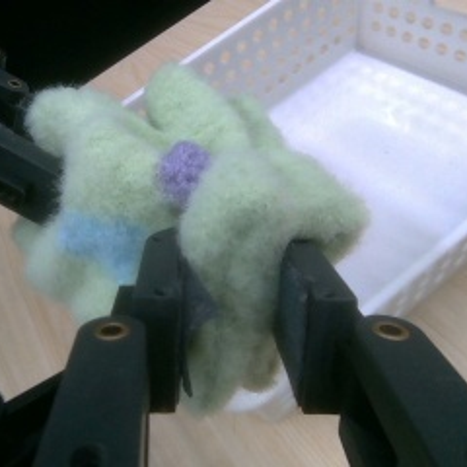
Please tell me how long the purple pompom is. Estimated 1.4 centimeters.
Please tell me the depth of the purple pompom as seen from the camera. Estimated at 9.6 centimeters.
